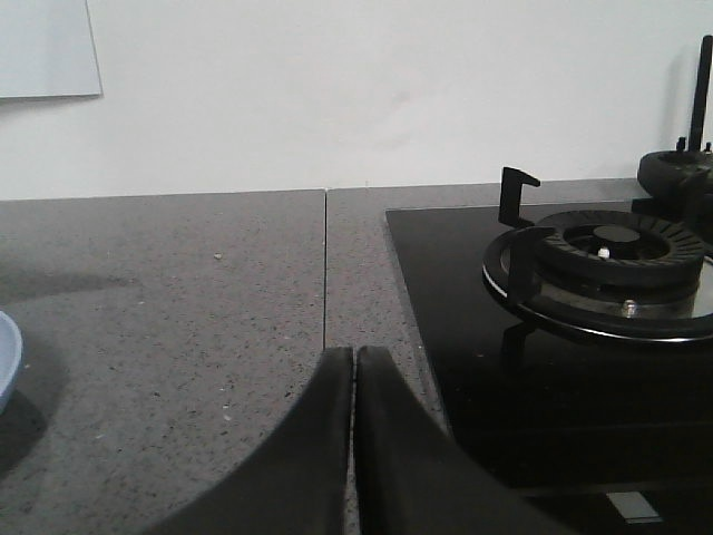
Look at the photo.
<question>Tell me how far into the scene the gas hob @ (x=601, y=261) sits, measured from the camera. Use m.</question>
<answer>Somewhere near 0.374 m.</answer>
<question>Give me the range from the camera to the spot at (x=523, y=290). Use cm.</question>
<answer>37.6 cm.</answer>
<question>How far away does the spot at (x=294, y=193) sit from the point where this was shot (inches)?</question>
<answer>The camera is 25.9 in from the spot at (x=294, y=193).</answer>
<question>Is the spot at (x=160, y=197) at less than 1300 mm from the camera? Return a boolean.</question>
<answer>True</answer>
